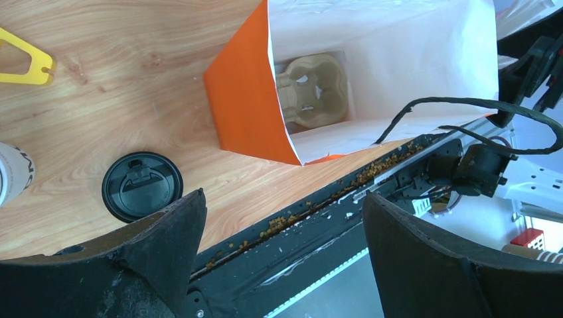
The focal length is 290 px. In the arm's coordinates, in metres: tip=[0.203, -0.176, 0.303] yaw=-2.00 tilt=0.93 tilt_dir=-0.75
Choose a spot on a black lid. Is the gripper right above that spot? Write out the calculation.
Black lid: at (143, 185)
Going straight down, the gripper lands at: (203, 167)
Gap right in the image ≈ -0.077 m
Gap up in the image ≈ -0.021 m
Image right, in the arm's axes = (cos(yaw), sin(yaw)) = (cos(-2.00), sin(-2.00)) = (-0.416, -0.909)
Image up, in the arm's axes = (-sin(yaw), cos(yaw)) = (0.909, -0.416)
Move = gap right · image right + gap up · image up = -0.077 · (-0.416, -0.909) + (-0.021) · (0.909, -0.416) = (0.013, 0.079) m
Target = tip + move = (0.203, -0.176) + (0.013, 0.079) = (0.216, -0.097) m
Length of the move = √(0.013² + 0.079²) = 0.080 m
Lined up (within 0.02 m)? 0.080 ≥ 0.02, so no
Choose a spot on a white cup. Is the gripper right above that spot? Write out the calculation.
White cup: at (16, 163)
Going straight down, the gripper lands at: (203, 167)
Gap right in the image ≈ -0.188 m
Gap up in the image ≈ 0.007 m
Image right, in the arm's axes = (cos(yaw), sin(yaw)) = (cos(-2.00), sin(-2.00)) = (-0.416, -0.909)
Image up, in the arm's axes = (-sin(yaw), cos(yaw)) = (0.909, -0.416)
Move = gap right · image right + gap up · image up = -0.188 · (-0.416, -0.909) + 0.007 · (0.909, -0.416) = (0.085, 0.168) m
Target = tip + move = (0.203, -0.176) + (0.085, 0.168) = (0.288, -0.008) m
Length of the move = √(0.085² + 0.168²) = 0.188 m
Lined up (within 0.02 m)? 0.188 ≥ 0.02, so no
